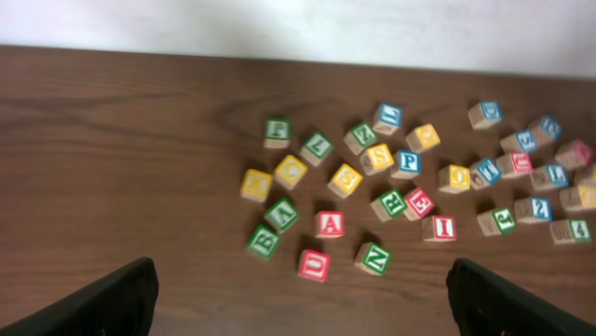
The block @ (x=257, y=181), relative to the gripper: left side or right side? Left.
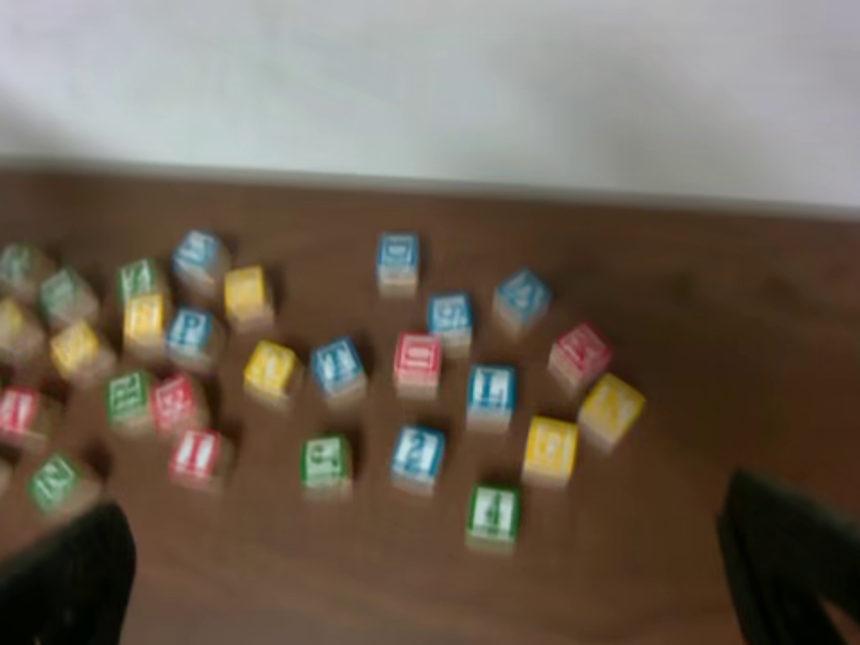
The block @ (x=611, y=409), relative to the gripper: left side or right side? Right.
